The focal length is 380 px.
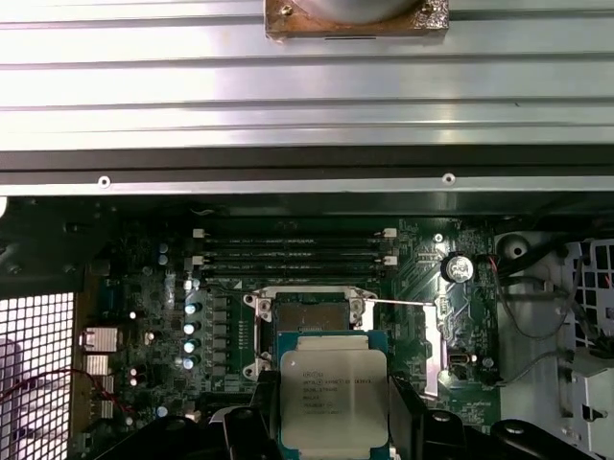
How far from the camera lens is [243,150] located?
0.15m

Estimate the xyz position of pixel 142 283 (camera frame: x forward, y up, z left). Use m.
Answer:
(0.300, -0.038, 0.130)

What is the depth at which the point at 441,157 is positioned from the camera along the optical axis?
14.8 cm

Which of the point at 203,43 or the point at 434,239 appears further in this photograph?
the point at 203,43

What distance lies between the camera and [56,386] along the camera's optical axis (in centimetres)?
24.5

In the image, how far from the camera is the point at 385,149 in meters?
0.15

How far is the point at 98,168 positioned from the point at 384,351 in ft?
0.45

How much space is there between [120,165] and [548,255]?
0.32 meters

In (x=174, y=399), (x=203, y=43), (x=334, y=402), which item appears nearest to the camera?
(x=334, y=402)

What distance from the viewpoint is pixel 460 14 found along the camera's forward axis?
1.081 feet

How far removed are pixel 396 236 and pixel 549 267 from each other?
131mm

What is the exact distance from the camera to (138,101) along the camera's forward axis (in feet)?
1.10

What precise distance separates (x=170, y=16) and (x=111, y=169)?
0.837ft

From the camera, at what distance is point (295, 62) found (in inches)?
13.03

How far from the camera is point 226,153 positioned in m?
0.15

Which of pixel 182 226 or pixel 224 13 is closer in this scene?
pixel 182 226

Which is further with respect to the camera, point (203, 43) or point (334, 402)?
point (203, 43)

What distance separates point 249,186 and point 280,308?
161 mm

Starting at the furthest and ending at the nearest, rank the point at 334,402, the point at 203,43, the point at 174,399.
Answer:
the point at 203,43, the point at 174,399, the point at 334,402

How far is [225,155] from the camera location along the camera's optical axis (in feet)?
0.50

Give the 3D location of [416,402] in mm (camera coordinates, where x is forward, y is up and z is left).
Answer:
(122, -54, -36)

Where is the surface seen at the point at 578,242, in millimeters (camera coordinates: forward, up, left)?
(290, -6, -210)

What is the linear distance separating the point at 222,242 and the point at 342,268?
0.313 ft
